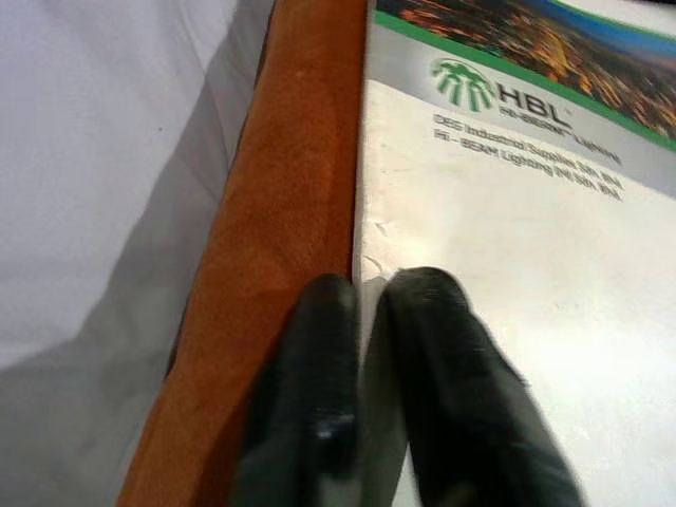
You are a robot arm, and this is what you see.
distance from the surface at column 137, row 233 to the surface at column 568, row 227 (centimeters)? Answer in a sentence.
The surface at column 137, row 233 and the surface at column 568, row 227 sit about 15.4 cm from each other.
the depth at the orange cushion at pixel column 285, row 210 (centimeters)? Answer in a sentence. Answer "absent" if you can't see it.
From the look of it, the orange cushion at pixel column 285, row 210 is 11.6 cm from the camera.
